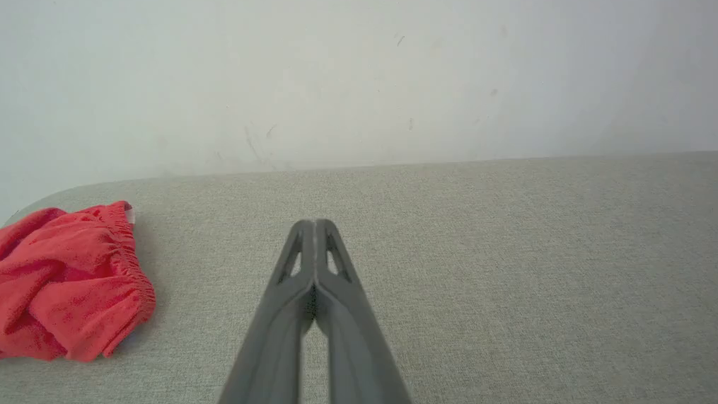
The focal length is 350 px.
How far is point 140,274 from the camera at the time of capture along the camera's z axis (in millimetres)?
247

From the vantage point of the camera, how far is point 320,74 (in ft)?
1.681

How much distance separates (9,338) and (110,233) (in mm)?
94

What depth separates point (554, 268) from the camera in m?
0.289

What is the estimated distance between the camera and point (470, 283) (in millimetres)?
274

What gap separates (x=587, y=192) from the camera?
38.6 cm

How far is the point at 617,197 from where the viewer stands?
37.5 centimetres

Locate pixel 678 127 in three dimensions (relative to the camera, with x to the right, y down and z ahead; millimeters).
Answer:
(553, -130, 622)

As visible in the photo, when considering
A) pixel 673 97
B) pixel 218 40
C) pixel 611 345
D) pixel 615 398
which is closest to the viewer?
pixel 615 398

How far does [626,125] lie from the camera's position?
2.008 ft

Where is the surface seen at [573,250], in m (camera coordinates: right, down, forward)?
(0.182, 0.041, 0.307)

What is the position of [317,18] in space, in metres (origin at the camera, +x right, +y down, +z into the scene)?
(-0.057, -0.251, 0.466)

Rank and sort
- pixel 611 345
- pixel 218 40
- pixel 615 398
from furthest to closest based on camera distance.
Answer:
1. pixel 218 40
2. pixel 611 345
3. pixel 615 398

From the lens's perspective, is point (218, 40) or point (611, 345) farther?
point (218, 40)

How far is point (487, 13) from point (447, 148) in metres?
0.210

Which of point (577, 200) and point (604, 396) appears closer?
point (604, 396)

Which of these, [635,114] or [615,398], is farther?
[635,114]

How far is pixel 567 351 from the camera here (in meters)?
0.230

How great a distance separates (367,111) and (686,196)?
0.401 m

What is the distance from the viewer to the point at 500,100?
0.565 meters

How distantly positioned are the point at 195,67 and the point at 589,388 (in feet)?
1.836

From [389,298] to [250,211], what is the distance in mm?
177

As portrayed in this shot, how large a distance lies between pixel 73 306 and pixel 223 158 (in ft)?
1.316
